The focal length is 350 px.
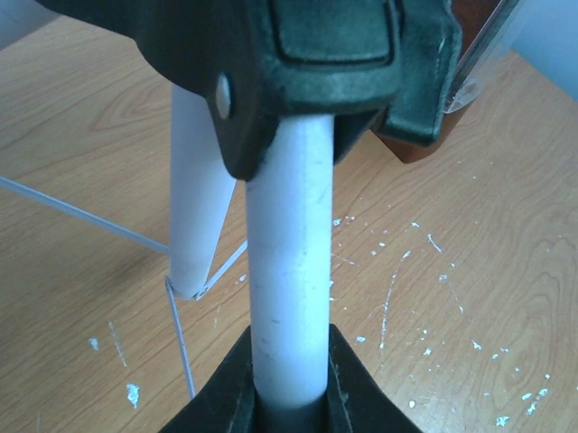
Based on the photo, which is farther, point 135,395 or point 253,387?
point 135,395

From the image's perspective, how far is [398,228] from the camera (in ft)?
1.05

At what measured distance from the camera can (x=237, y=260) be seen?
262 millimetres

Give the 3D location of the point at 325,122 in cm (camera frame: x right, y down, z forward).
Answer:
(0.6, -1.4, 5.1)

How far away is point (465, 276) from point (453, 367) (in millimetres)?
84

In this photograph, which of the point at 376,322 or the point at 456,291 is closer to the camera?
the point at 376,322

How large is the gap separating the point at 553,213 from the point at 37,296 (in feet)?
1.61

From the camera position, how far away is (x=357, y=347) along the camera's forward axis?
256 mm

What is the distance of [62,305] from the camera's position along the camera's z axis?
21.5cm

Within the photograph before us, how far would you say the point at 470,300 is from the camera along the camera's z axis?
0.30m

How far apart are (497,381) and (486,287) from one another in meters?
0.08

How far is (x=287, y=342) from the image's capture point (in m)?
0.06

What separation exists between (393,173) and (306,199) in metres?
0.32

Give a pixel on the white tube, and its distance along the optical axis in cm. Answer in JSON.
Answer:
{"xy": [289, 243], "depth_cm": 5.1}

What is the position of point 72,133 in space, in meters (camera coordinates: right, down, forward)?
(-0.166, -0.065, 0.272)

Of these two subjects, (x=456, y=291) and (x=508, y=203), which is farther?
(x=508, y=203)

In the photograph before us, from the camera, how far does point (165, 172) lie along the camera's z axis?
0.914ft

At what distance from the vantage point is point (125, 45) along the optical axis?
330mm
